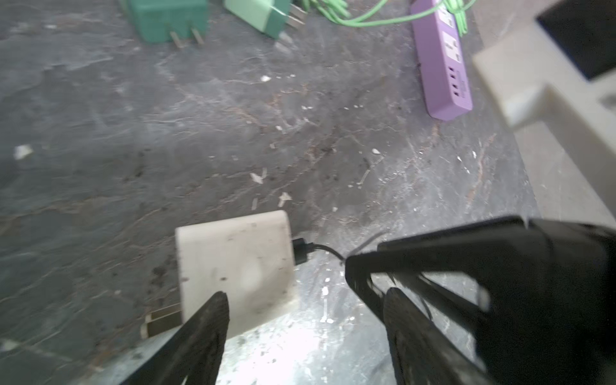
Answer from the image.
If I drag the power strip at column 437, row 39 straight away from the plug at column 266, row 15, which way does it move in the image, right or left? Answer: Right.
If the goal is to get the power strip nearer the photo's vertical midline, should I tap its right or left side? Answer: Right.
Using a heat-style depth colormap where near is light and far is dark, would the power strip or the plug be the darker patch? Answer the plug or the power strip. Answer: The power strip.
To stretch a string straight from the camera to one object, which needs the shorter string, the power strip or the plug? Answer: The plug.
